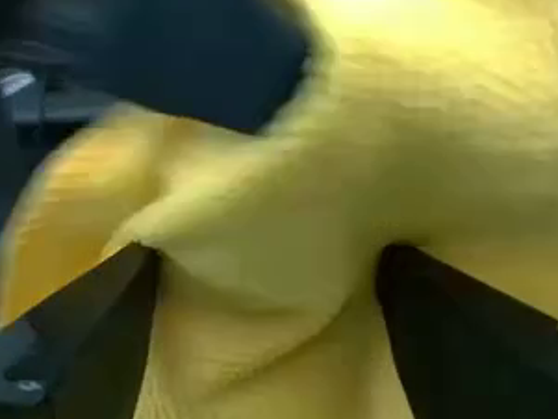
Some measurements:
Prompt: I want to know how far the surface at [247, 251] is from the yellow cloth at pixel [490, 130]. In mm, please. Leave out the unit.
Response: 40

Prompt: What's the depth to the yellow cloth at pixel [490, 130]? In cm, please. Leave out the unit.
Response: 8.6

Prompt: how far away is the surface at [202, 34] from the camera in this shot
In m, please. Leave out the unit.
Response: 0.090

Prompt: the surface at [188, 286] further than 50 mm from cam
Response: yes

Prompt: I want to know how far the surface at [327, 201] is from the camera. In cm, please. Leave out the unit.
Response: 9.5

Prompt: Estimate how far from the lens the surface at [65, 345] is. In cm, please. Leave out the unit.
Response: 6.7

